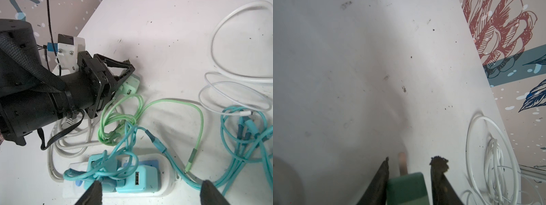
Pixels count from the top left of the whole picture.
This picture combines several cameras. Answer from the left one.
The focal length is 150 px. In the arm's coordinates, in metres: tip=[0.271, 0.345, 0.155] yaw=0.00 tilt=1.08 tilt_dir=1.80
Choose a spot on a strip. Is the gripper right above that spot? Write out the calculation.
Strip: pixel (166, 178)
Spot straight below the gripper: (192, 196)
Offset right in the picture ≈ -0.026 m
Offset up in the picture ≈ 0.018 m
Picture right, in the arm's axes = (cos(yaw), sin(yaw)) = (cos(0.00), sin(0.00)) = (1.000, 0.000)
Picture up, in the arm's axes = (-sin(yaw), cos(yaw)) = (0.000, 1.000)
Move = offset right * picture right + offset up * picture up = -0.026 * (1.000, 0.000) + 0.018 * (0.000, 1.000) = (-0.026, 0.018) m
Target = tip + move = (0.271, 0.345) + (-0.026, 0.018) = (0.245, 0.363) m
Distance to move = sqrt((-0.026)^2 + 0.018^2) = 0.032 m
Lined up (within 0.02 m)? 0.032 >= 0.02, so no
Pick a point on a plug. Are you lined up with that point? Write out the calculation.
Plug: pixel (131, 86)
Spot straight below the gripper: (192, 196)
Offset right in the picture ≈ -0.084 m
Offset up in the picture ≈ 0.170 m
Picture right, in the arm's axes = (cos(yaw), sin(yaw)) = (cos(0.00), sin(0.00)) = (1.000, 0.000)
Picture up, in the arm's axes = (-sin(yaw), cos(yaw)) = (0.000, 1.000)
Move = offset right * picture right + offset up * picture up = -0.084 * (1.000, 0.000) + 0.170 * (0.000, 1.000) = (-0.084, 0.170) m
Target = tip + move = (0.271, 0.345) + (-0.084, 0.170) = (0.187, 0.515) m
Distance to move = sqrt((-0.084)^2 + 0.170^2) = 0.190 m
Lined up (within 0.02 m)? 0.190 >= 0.02, so no
